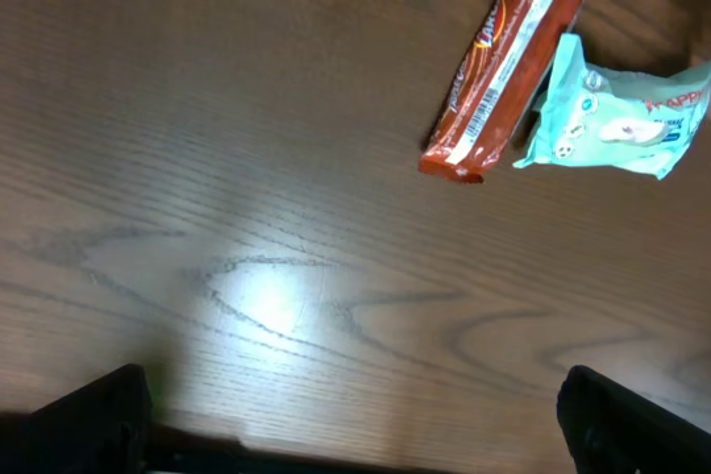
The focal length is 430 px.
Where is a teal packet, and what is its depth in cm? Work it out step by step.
Pixel: (615, 117)
Endpoints: (540, 99), (698, 128)
Span in the image = sqrt((698 - 540)**2 + (128 - 99)**2) = 161 px
Actual span ~ 10.5 cm
Distance from the camera = focal length * actual span / span in the image = 430 * 10.5 / 161 = 28.0 cm
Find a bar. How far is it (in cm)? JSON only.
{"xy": [497, 86], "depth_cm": 26.3}
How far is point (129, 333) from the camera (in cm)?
33.0
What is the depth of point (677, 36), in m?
0.285
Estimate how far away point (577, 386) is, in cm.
8.8
